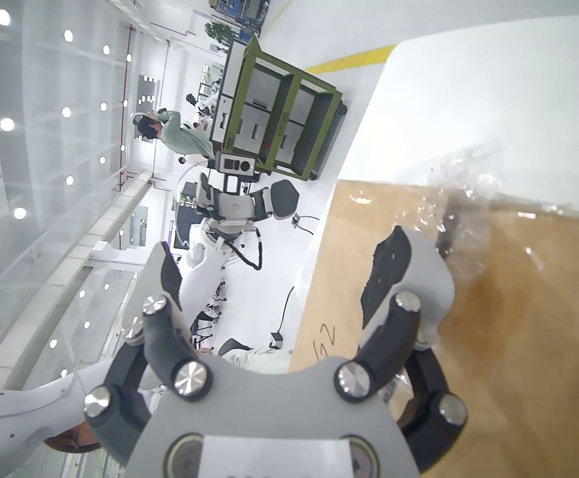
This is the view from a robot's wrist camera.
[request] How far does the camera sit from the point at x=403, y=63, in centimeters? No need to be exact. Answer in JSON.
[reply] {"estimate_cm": 34}
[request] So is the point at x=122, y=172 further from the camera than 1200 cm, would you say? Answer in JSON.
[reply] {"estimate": false}
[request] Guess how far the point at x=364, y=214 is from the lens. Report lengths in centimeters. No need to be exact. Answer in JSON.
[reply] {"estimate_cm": 17}
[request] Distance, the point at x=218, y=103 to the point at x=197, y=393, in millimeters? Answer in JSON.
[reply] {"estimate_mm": 1943}
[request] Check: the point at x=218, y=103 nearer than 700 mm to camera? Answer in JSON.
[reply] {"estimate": false}
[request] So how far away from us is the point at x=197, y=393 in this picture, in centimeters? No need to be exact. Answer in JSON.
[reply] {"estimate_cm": 5}
